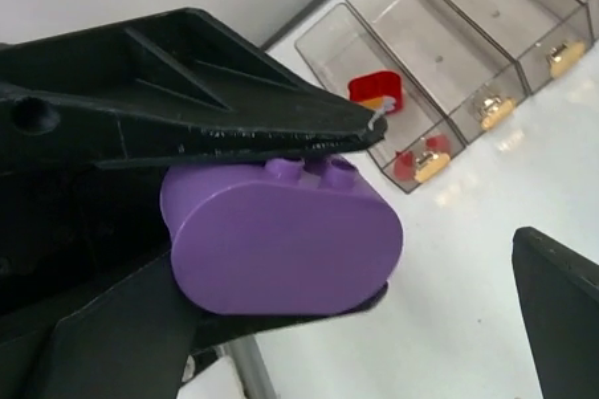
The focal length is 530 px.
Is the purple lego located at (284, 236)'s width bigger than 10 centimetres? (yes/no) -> no
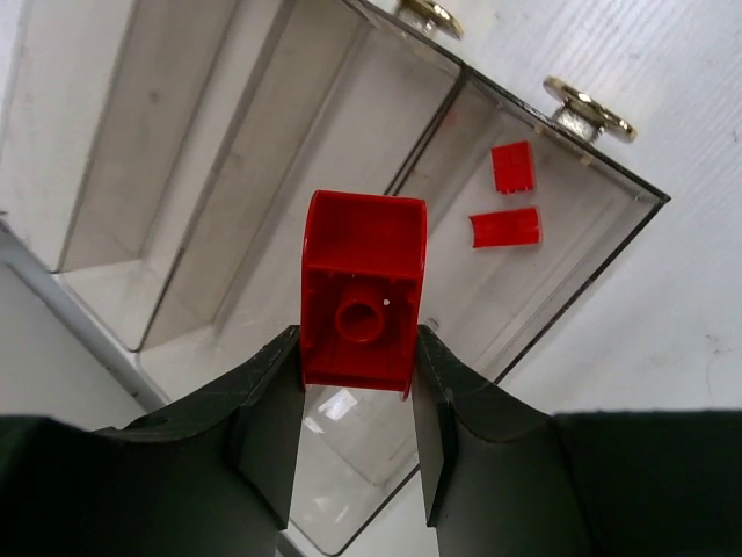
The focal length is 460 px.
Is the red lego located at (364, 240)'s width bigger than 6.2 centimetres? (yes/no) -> no
